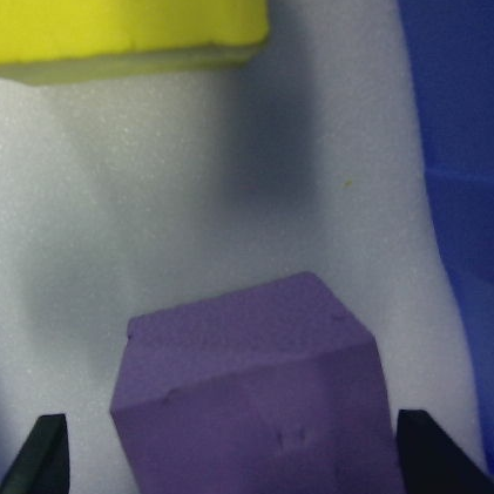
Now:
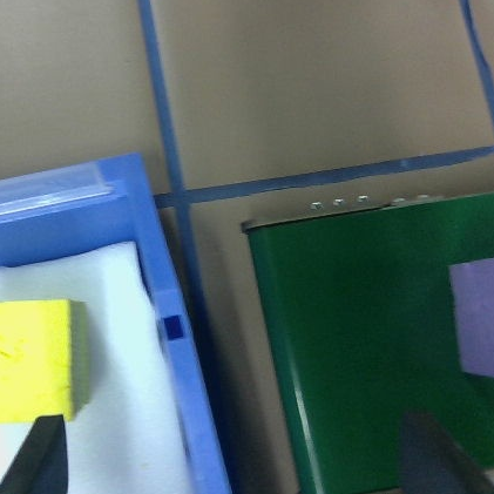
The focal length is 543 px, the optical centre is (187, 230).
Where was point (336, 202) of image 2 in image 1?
out of view
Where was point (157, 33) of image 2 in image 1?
out of view
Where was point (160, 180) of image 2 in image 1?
out of view
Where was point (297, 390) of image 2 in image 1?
out of view
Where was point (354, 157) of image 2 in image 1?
out of view
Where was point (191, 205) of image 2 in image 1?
out of view
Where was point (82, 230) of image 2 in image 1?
out of view
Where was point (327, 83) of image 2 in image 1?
out of view
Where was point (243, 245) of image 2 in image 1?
out of view
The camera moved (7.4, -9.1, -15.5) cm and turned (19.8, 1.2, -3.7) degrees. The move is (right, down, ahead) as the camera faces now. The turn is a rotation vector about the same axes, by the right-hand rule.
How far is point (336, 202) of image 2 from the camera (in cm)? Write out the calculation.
Same point in image 1: out of view, so can't triangulate
Depth by eye ~ 38.5 cm
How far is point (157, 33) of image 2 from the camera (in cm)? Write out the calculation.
Same point in image 1: out of view, so can't triangulate
Depth by eye ~ 40.2 cm
